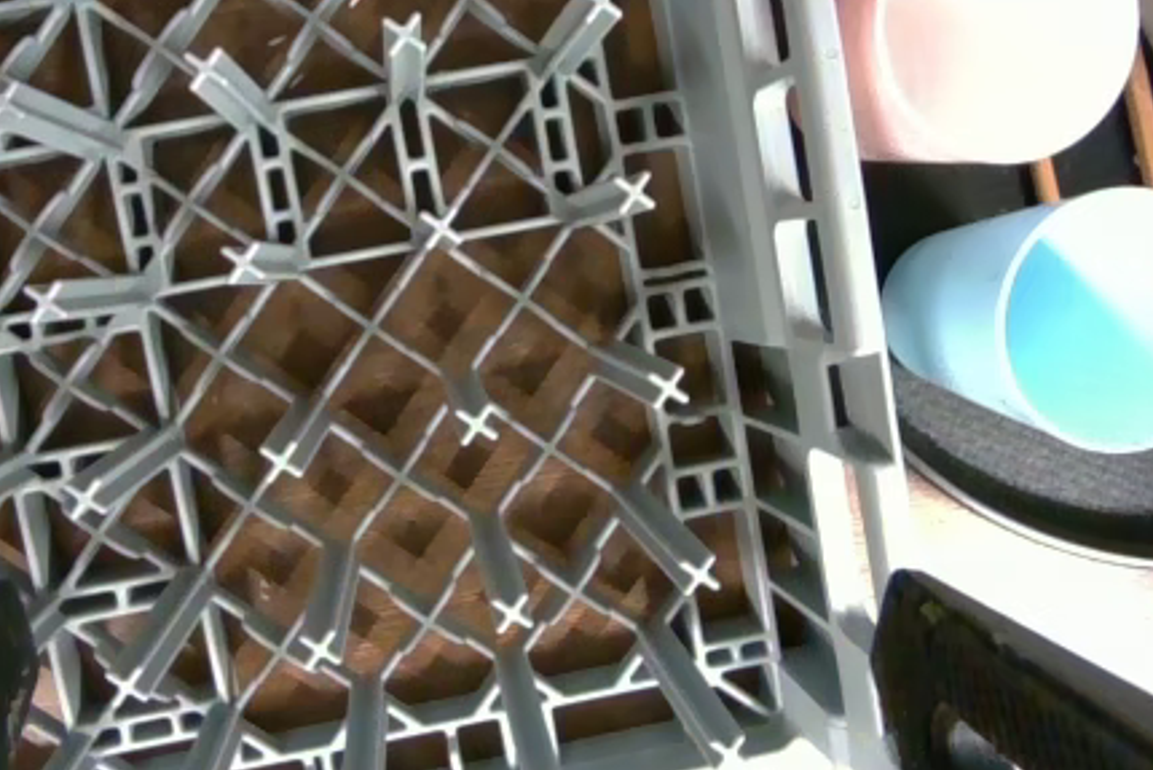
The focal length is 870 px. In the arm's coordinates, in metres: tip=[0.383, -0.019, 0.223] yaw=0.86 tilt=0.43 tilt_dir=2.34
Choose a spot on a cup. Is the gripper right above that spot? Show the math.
Cup: pixel (1068, 304)
Spot straight below the gripper: (431, 389)
Offset right in the picture: about 0.217 m
Offset up in the picture: about 0.033 m
Picture right, in the arm's axes = (cos(yaw), sin(yaw)) = (cos(0.86), sin(0.86)) = (0.652, 0.758)
Picture up, in the arm's axes = (-sin(yaw), cos(yaw)) = (-0.758, 0.652)
Move = offset right * picture right + offset up * picture up = 0.217 * (0.652, 0.758) + 0.033 * (-0.758, 0.652) = (0.116, 0.186) m
New position = tip + move = (0.383, -0.019) + (0.116, 0.186) = (0.499, 0.167) m
Length of the move = sqrt(0.116^2 + 0.186^2) = 0.219 m
Lined up (within 0.02 m)? 0.219 >= 0.02, so no
